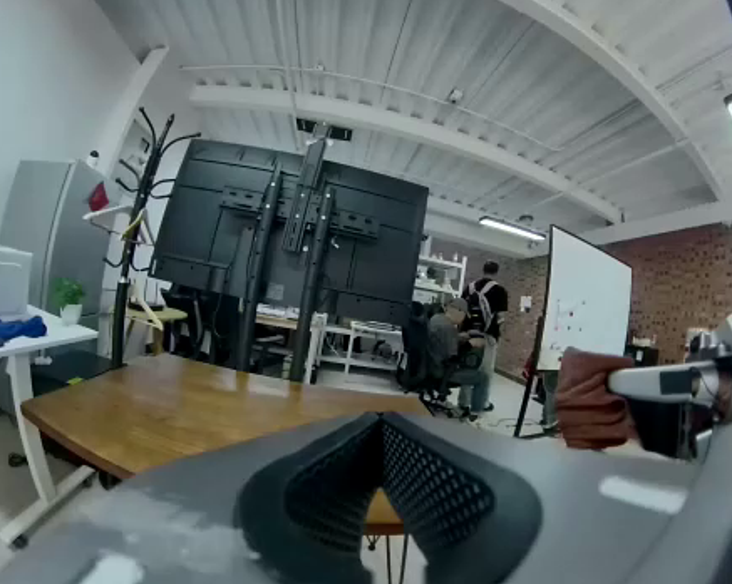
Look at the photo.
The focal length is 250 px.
pixel column 451, row 208 observed depth = 11 ft
pixel column 510, row 399 distance from viewpoint = 10 ft
pixel column 493, row 399 distance to camera = 10 ft
the cloth at column 593, row 399 to pixel column 510, row 399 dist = 12 ft
camera depth of pixel column 334, row 84 = 6 ft
camera range to pixel column 443, row 163 = 9 ft
